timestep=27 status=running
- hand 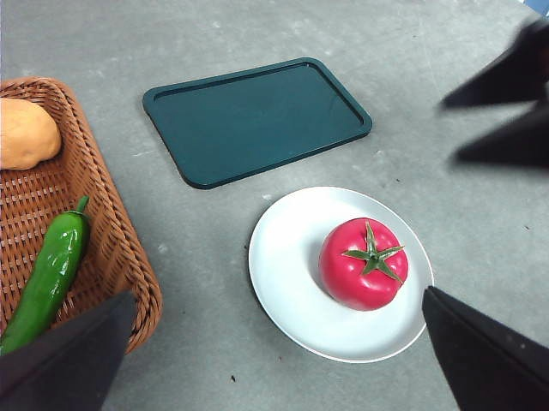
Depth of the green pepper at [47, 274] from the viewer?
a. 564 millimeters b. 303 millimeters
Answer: b. 303 millimeters
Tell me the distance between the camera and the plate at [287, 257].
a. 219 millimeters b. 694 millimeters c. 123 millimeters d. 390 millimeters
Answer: d. 390 millimeters
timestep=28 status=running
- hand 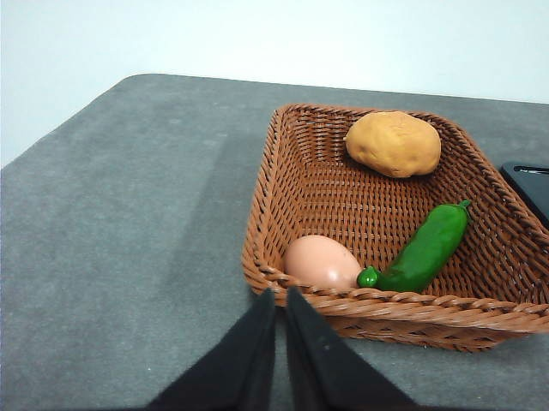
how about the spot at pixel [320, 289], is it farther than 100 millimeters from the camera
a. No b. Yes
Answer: b. Yes
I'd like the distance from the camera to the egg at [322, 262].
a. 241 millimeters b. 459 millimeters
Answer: a. 241 millimeters
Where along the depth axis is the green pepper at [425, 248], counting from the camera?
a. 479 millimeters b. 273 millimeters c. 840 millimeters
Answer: b. 273 millimeters
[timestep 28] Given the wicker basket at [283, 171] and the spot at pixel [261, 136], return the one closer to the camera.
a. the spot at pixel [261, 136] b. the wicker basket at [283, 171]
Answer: b. the wicker basket at [283, 171]
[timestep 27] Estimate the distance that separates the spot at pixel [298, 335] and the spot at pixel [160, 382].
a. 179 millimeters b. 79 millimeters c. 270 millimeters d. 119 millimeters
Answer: d. 119 millimeters
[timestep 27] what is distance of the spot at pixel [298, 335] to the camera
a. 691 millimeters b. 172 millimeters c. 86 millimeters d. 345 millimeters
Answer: d. 345 millimeters
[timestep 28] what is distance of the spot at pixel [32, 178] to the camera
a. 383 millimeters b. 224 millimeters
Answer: a. 383 millimeters
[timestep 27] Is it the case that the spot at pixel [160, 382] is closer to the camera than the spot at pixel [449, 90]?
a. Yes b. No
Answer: a. Yes
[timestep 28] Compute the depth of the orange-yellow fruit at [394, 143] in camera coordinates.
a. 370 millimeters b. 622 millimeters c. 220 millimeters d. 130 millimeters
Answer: a. 370 millimeters
